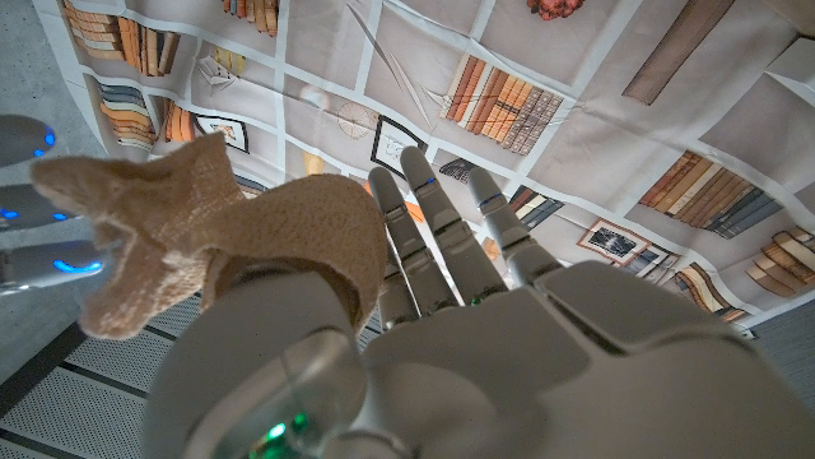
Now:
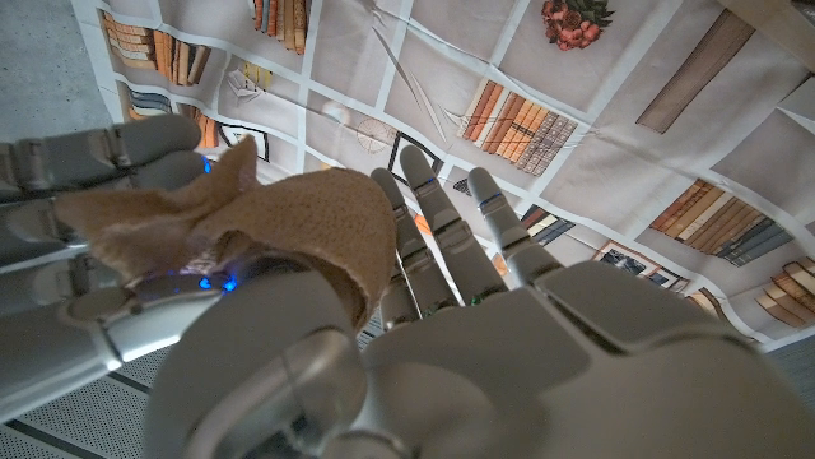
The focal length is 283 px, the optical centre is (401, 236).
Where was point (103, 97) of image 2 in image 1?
[71, 92]
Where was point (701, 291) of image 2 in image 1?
[691, 266]
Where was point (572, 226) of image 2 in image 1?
[561, 205]
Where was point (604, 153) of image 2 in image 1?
[591, 128]
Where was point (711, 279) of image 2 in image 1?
[701, 253]
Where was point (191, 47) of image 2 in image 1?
[159, 34]
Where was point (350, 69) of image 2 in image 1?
[326, 50]
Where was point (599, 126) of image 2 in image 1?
[585, 100]
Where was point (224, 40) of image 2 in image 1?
[193, 24]
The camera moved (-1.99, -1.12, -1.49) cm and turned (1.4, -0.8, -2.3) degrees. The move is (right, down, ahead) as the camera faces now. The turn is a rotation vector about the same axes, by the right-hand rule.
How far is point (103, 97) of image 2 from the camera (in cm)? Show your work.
Same point in image 1: (71, 92)
Lens distortion: small, but non-square pixels can throw off triangulation
Depth ≈ 73.0 cm
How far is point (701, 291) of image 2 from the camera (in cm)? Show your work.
Same point in image 1: (691, 266)
Lens distortion: small
Corrected for the turn = (691, 266) rotated by (-1.4, 0.8, 2.3) degrees = (699, 285)
Shift in y = 285 - 291 = -6 px, too small to triangulate
Depth ≈ 62.2 cm
